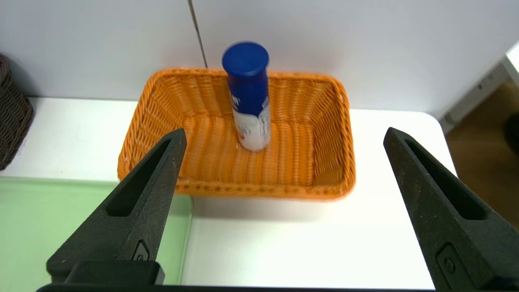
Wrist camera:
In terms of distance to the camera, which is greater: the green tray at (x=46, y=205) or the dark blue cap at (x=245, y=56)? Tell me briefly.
the green tray

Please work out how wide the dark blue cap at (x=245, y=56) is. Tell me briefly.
roughly 5.0 cm

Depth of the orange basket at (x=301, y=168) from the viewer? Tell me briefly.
It's about 41.5 cm away.

